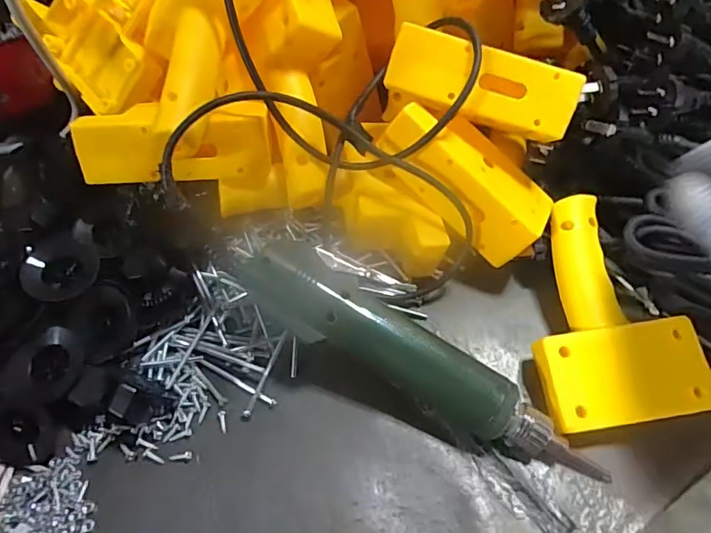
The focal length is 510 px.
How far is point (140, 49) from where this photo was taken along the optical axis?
38.3 cm

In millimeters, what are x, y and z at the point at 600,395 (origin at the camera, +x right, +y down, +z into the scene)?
(151, 79, 319)

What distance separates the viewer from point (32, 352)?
0.330 metres

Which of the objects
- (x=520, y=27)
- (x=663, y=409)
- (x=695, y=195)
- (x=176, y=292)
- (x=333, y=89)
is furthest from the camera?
(x=520, y=27)

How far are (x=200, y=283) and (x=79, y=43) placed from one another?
230mm

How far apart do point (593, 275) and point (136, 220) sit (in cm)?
32.0

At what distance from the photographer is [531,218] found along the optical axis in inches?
13.99

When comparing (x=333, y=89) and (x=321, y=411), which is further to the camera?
(x=333, y=89)

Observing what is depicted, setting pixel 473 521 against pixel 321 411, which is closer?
pixel 473 521

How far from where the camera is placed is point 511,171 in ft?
1.242

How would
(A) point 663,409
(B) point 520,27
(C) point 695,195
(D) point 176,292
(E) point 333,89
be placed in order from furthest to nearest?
(B) point 520,27, (E) point 333,89, (D) point 176,292, (A) point 663,409, (C) point 695,195

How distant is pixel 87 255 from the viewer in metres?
0.354

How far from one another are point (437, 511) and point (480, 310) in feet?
0.467

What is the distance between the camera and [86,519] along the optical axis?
1.000ft

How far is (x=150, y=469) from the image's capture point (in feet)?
1.049

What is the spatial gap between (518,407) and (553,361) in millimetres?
37

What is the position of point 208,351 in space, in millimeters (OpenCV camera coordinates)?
(-103, 59, 354)

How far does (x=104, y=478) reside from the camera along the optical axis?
31.8cm

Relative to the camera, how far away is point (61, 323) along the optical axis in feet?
1.122

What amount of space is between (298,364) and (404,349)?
0.262 feet

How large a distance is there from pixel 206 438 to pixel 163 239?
0.456 feet

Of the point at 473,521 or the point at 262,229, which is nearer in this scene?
the point at 473,521

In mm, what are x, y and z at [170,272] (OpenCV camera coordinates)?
(-132, 5, 359)
